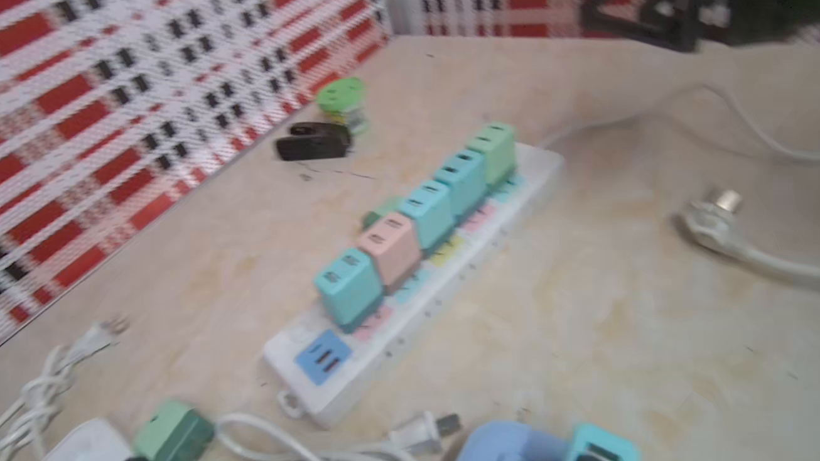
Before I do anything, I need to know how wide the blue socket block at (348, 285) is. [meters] about 0.043 m
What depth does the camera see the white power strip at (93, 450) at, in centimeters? about 31.1 cm
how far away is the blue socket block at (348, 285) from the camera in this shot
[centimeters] about 29.2 cm
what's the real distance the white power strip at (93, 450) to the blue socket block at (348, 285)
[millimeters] about 222 mm
